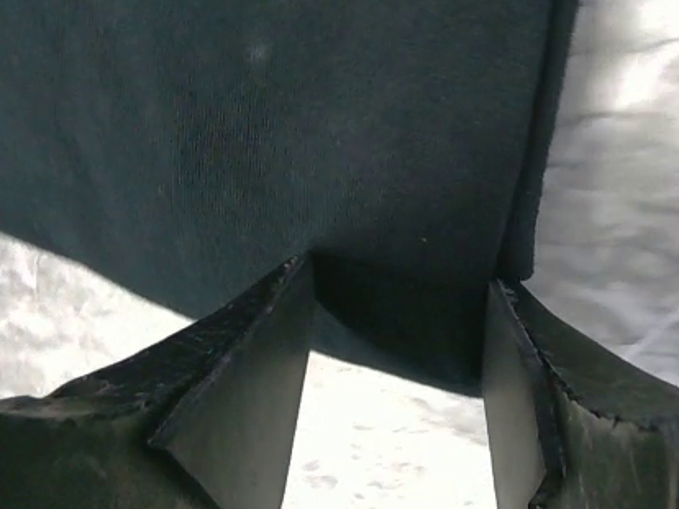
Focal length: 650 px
Quick one: is the black fabric at (195, 45) leftward of the tool tip? True or false?
Answer:
true
How far does the TCP still need to travel forward to reach the level of the black fabric at (195, 45)?
Answer:
4.2 centimetres
